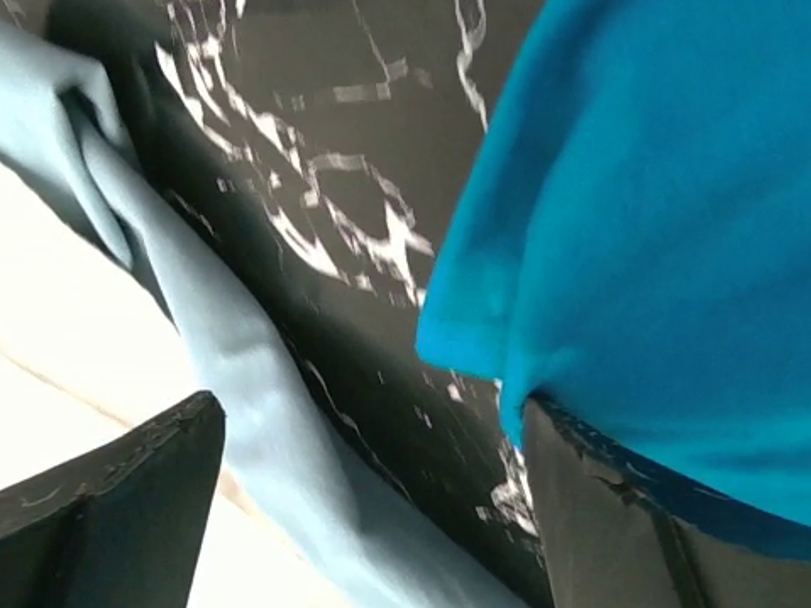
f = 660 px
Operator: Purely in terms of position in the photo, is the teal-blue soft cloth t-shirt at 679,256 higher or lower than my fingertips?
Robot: The teal-blue soft cloth t-shirt at 679,256 is higher in the photo.
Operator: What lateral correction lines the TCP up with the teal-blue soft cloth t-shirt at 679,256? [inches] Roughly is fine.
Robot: To be in line with the teal-blue soft cloth t-shirt at 679,256, the fingertips should slide 2 inches to the right.
